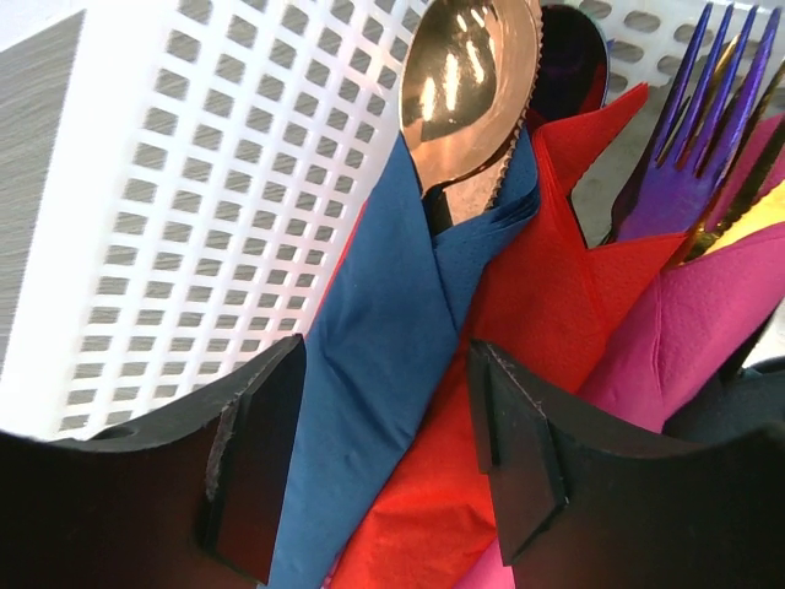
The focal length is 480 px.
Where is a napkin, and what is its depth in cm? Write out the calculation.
Position in the image: (383, 338)
Edge pixels: (315, 323), (436, 381)
Size in pixels = √((436 - 315)² + (381 - 323)²) = 134 px
Physical size ≈ 4.4 cm
Depth = focal length × physical size / size in pixels = 480 × 4.4 / 134 = 15.8 cm
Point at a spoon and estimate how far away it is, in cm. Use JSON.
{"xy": [470, 68], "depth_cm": 13.2}
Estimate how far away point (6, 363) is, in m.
0.14
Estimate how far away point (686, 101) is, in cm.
12.6
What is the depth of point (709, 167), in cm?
12.2
